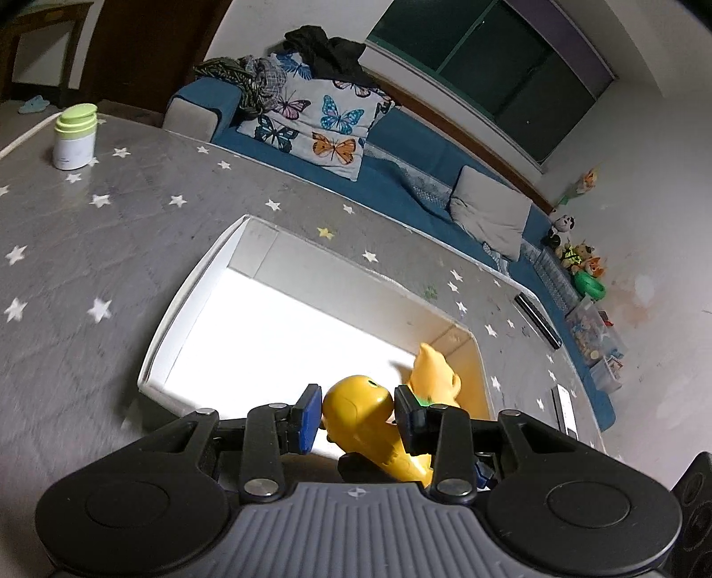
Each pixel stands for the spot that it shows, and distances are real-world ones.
Input: Distance of point 540,407 relative to point 299,284? Tell me briefly.
Output: Estimated: 44.2 centimetres.
Input: How much farther into the scene does point 529,128 lie than point 299,284? Tell me briefly.
Output: 204.8 centimetres farther.
Input: Which is further off, point 212,544 or point 540,407? Tell me briefly.
Output: Point 540,407 is more distant.
Input: Point 139,97 and point 188,288: distance? Tell me briefly.
Output: roughly 226.2 centimetres
Input: what is distance of point 139,97 to the camera
Tell me briefly.
Output: Its depth is about 143.5 centimetres.
Input: What's the camera's distance to point 188,288? Tell me briefly.
Output: It's roughly 19.9 centimetres from the lens.
Input: Let me know the depth of point 260,265. Tell me briefly.
Output: About 31.2 centimetres.
Input: Quick check: how far is point 529,128 from point 212,544? Tell me briefly.
Output: Straight line: 329.9 centimetres.
